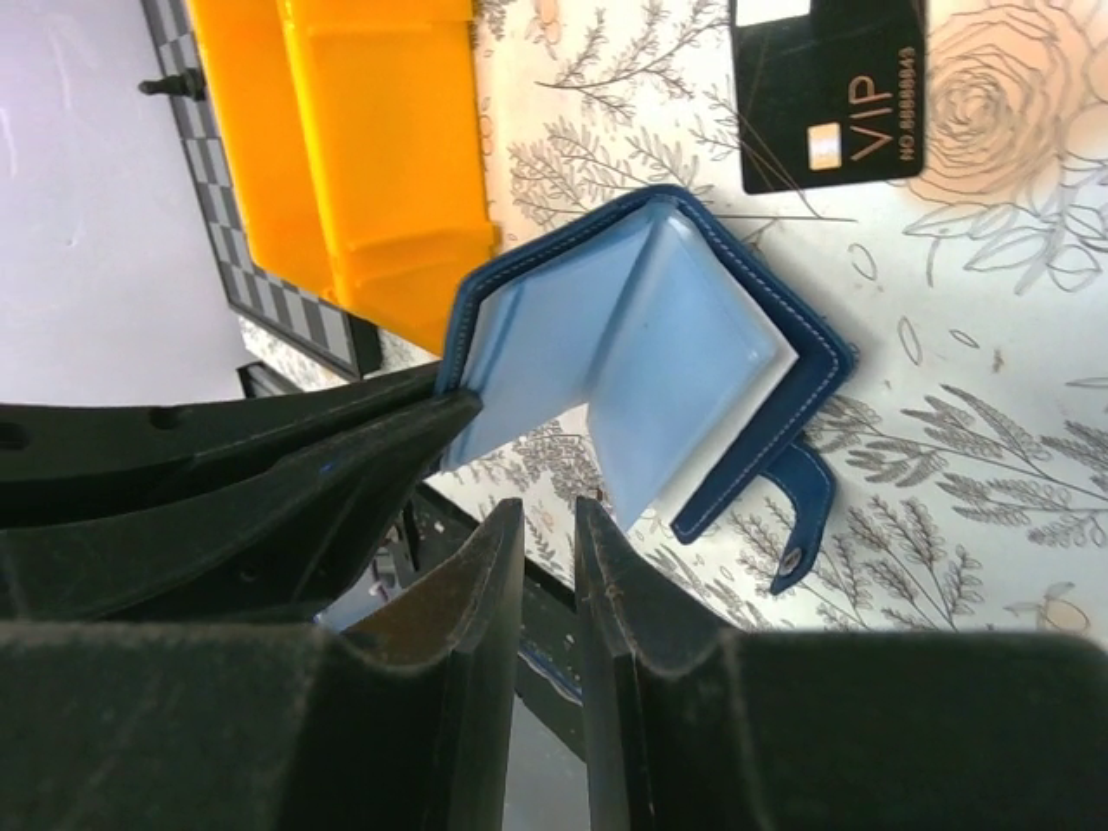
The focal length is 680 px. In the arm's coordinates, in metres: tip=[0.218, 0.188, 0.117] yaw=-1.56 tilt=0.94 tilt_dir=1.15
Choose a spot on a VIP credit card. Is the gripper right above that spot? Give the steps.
VIP credit card: pixel (833, 77)
Spot straight below the gripper: (761, 409)
Gap right in the image ≈ -0.012 m (measured in the arm's xy plane; from this camera angle, the point appears right of the landing spot)
Gap up in the image ≈ 0.082 m
Image right, in the arm's axes = (cos(yaw), sin(yaw)) = (cos(-1.56), sin(-1.56)) = (0.011, -1.000)
Image up, in the arm's axes = (-sin(yaw), cos(yaw)) = (1.000, 0.011)
Move = gap right × image right + gap up × image up = -0.012 × (0.011, -1.000) + 0.082 × (1.000, 0.011) = (0.082, 0.013) m
New position = tip + move = (0.218, 0.188) + (0.082, 0.013) = (0.300, 0.201) m
Length of the move = √(0.082² + 0.013²) = 0.083 m
Lined up (within 0.02 m)? 0.083 ≥ 0.02, so no
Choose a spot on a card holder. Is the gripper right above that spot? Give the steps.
Card holder: pixel (641, 315)
Spot straight below the gripper: (761, 409)
Gap right in the image ≈ -0.046 m
Gap up in the image ≈ 0.014 m
Image right, in the arm's axes = (cos(yaw), sin(yaw)) = (cos(-1.56), sin(-1.56)) = (0.011, -1.000)
Image up, in the arm's axes = (-sin(yaw), cos(yaw)) = (1.000, 0.011)
Move = gap right × image right + gap up × image up = -0.046 × (0.011, -1.000) + 0.014 × (1.000, 0.011) = (0.013, 0.046) m
New position = tip + move = (0.218, 0.188) + (0.013, 0.046) = (0.231, 0.234) m
Length of the move = √(0.013² + 0.046²) = 0.048 m
Lined up (within 0.02 m)? 0.048 ≥ 0.02, so no
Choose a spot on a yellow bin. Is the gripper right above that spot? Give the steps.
Yellow bin: pixel (343, 99)
Spot straight below the gripper: (761, 409)
Gap right in the image ≈ -0.166 m
Gap up in the image ≈ 0.071 m
Image right, in the arm's axes = (cos(yaw), sin(yaw)) = (cos(-1.56), sin(-1.56)) = (0.011, -1.000)
Image up, in the arm's axes = (-sin(yaw), cos(yaw)) = (1.000, 0.011)
Move = gap right × image right + gap up × image up = -0.166 × (0.011, -1.000) + 0.071 × (1.000, 0.011) = (0.069, 0.167) m
New position = tip + move = (0.218, 0.188) + (0.069, 0.167) = (0.287, 0.355) m
Length of the move = √(0.069² + 0.167²) = 0.181 m
Lined up (within 0.02 m)? 0.181 ≥ 0.02, so no
